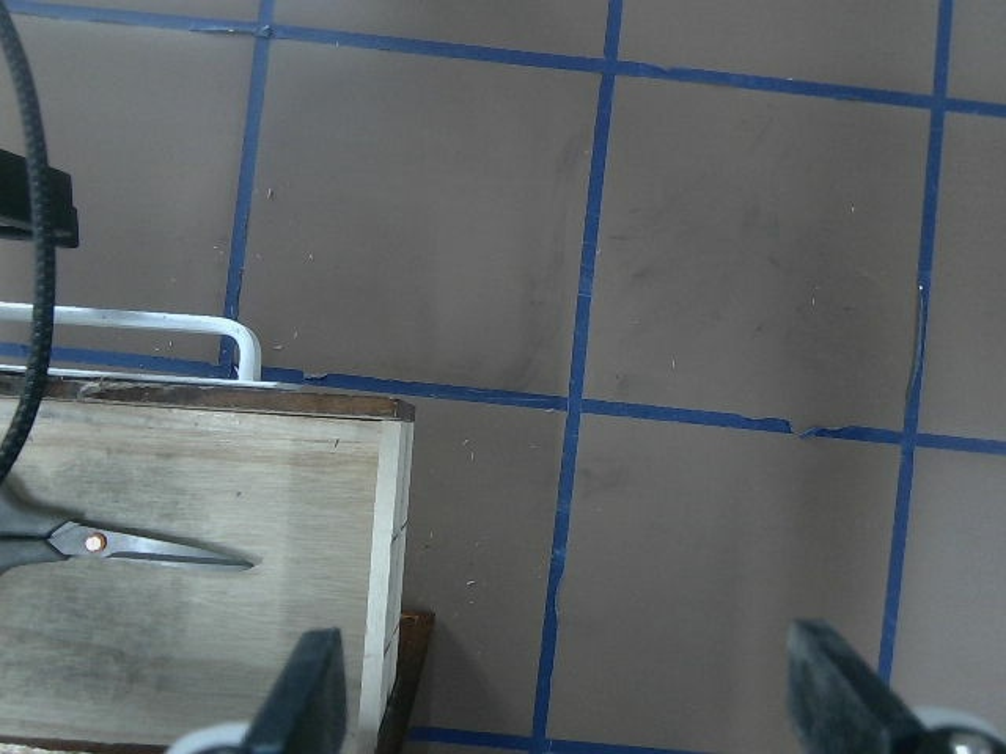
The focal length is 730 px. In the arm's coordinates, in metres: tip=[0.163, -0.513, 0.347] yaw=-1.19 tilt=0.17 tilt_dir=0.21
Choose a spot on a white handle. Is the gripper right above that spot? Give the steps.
White handle: at (16, 313)
Going straight down, the gripper lands at: (515, 496)
Offset right in the image ~ -0.249 m
Offset up in the image ~ 0.110 m
Image right, in the arm's axes = (cos(yaw), sin(yaw)) = (cos(-1.19), sin(-1.19)) = (0.372, -0.928)
Image up, in the arm's axes = (-sin(yaw), cos(yaw)) = (0.928, 0.372)
Move = offset right * image right + offset up * image up = -0.249 * (0.372, -0.928) + 0.110 * (0.928, 0.372) = (0.009, 0.272) m
New position = tip + move = (0.163, -0.513) + (0.009, 0.272) = (0.172, -0.241) m
Length of the move = sqrt(0.009**2 + 0.272**2) = 0.272 m
Lined up (within 0.02 m)? 0.272 >= 0.02, so no
